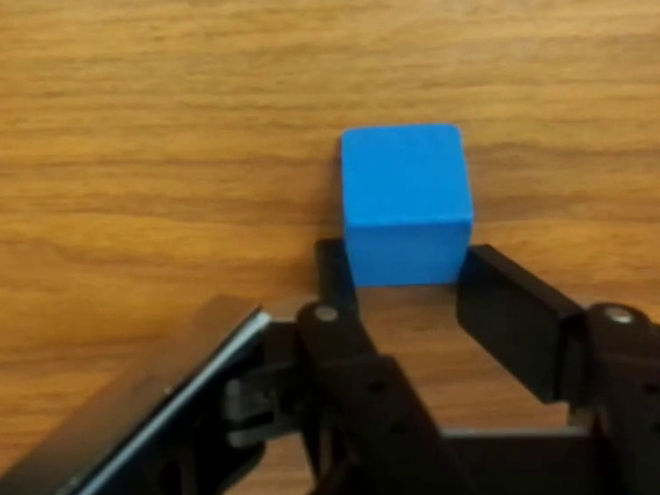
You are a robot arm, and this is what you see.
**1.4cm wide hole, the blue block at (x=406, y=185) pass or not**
No

